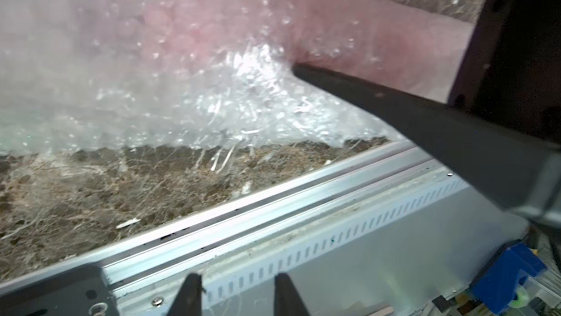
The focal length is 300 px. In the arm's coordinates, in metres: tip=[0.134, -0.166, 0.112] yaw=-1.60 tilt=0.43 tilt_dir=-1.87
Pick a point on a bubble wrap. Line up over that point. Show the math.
Bubble wrap: at (98, 32)
Spot straight below the gripper: (163, 112)
Error right in the image ≈ -0.023 m
Error up in the image ≈ 0.062 m
Image right, in the arm's axes = (cos(yaw), sin(yaw)) = (cos(-1.60), sin(-1.60)) = (-0.029, -1.000)
Image up, in the arm's axes = (-sin(yaw), cos(yaw)) = (1.000, -0.029)
Move = error right · image right + error up · image up = -0.023 · (-0.029, -1.000) + 0.062 · (1.000, -0.029) = (0.063, 0.021) m
Goal = tip + move = (0.134, -0.166) + (0.063, 0.021) = (0.197, -0.145) m
Length of the move = √(0.063² + 0.021²) = 0.066 m
Already lined up (within 0.02 m)? 0.066 ≥ 0.02, so no
